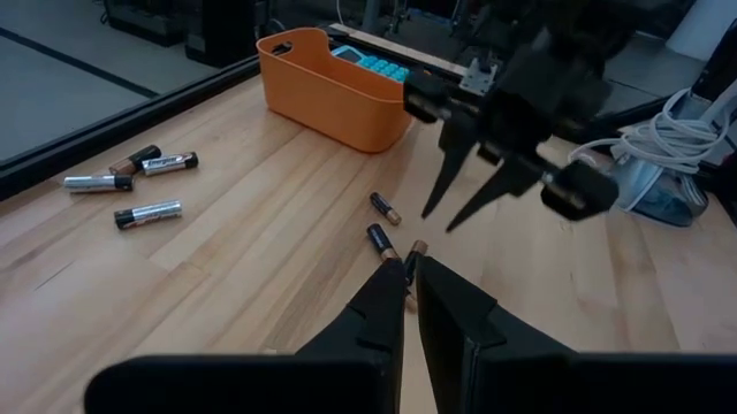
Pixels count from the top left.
Say whether the arm needs to shift left or right to align with the small orange plastic bin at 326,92. left
Say whether the arm needs to shift left or right to align with the battery at 139,216. left
What is the up/down distance the TCP must travel in the tool frame to align with the small orange plastic bin? Answer in centimetres. Round it. up 4
Estimate how much forward motion is left before the fingertips come level with the small orange plastic bin. Answer in centimetres. Round it. Number only. 35
What's the forward offset of the battery at 139,216 from the fingertips along the tool axis? Answer in centimetres. Round it. Number only. 19
